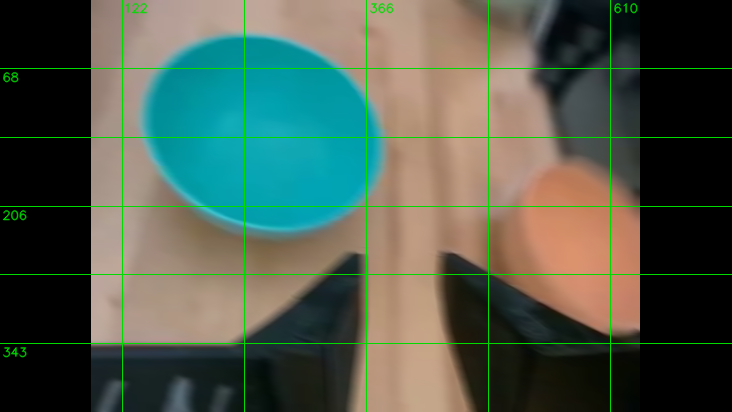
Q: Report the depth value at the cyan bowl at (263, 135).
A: It's 292 millimetres away.
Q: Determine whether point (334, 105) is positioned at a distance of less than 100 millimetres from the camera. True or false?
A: False.
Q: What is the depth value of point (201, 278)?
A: About 251 millimetres.
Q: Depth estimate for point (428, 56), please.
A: The depth is 436 millimetres.
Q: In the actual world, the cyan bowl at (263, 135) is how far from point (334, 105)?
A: Approximately 61 millimetres.
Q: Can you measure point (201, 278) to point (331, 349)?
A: Approximately 219 millimetres.
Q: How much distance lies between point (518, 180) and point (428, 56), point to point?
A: The distance is about 178 millimetres.
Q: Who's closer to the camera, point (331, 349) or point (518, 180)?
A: That would be point (331, 349).
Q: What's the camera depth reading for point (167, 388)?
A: 36 millimetres, roughly.
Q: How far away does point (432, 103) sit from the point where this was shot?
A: Approximately 403 millimetres.
